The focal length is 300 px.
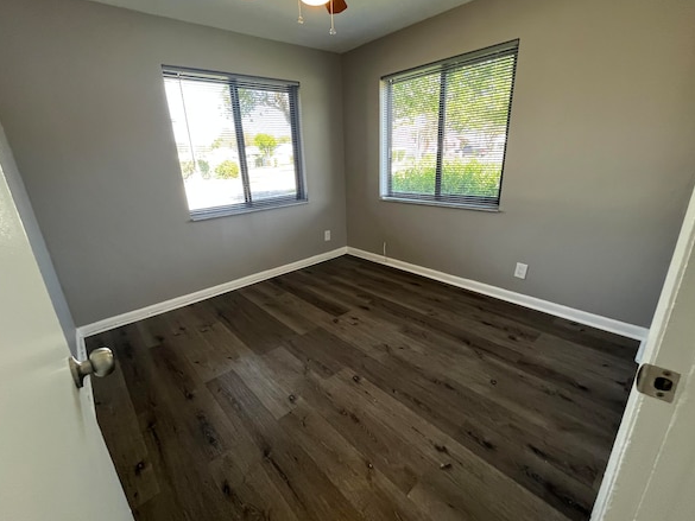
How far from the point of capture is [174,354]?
216cm

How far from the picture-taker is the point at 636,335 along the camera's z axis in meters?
2.25

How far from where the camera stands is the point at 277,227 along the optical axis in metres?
3.42

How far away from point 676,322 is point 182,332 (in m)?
2.71

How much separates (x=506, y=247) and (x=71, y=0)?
3.72 meters

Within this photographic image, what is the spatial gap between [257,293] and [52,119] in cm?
203

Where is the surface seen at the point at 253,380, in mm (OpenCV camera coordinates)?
(-596, 752, 1905)

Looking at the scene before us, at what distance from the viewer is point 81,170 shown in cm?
217

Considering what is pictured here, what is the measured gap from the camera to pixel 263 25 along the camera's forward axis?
2582 millimetres

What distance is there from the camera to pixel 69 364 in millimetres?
654

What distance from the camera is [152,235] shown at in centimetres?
259

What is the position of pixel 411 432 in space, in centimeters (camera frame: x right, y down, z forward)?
(31, 86, 155)

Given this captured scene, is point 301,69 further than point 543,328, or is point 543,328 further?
point 301,69

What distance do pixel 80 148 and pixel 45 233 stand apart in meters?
0.66

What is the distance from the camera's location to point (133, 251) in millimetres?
2516

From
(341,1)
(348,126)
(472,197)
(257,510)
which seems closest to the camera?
(257,510)

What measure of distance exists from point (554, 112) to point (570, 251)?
3.40 ft

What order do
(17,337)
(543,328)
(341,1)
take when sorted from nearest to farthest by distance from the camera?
1. (17,337)
2. (341,1)
3. (543,328)

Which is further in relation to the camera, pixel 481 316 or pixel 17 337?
pixel 481 316

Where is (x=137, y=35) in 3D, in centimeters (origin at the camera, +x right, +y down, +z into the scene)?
(-160, -172, 222)

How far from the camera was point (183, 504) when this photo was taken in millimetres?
1238

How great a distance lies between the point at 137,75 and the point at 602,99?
3342 mm

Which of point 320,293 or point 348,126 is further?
point 348,126
